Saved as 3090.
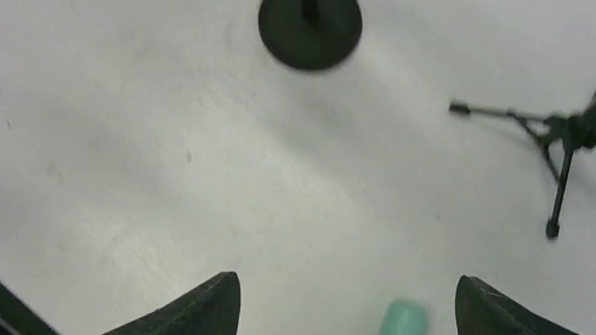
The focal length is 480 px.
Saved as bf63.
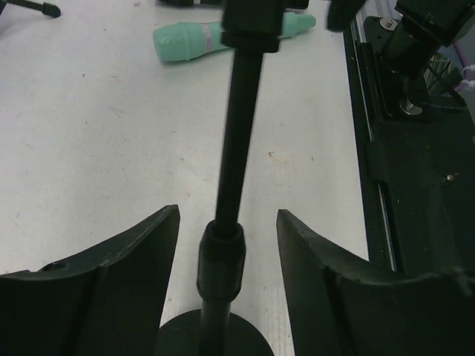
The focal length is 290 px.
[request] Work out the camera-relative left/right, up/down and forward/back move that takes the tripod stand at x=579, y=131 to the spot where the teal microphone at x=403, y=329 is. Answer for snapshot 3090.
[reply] Left by 15.8cm, down by 18.8cm, forward by 3.5cm.
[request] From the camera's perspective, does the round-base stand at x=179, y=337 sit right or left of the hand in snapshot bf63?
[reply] Left.
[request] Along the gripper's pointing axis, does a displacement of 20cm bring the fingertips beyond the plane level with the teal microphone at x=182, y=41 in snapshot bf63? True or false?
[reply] False.
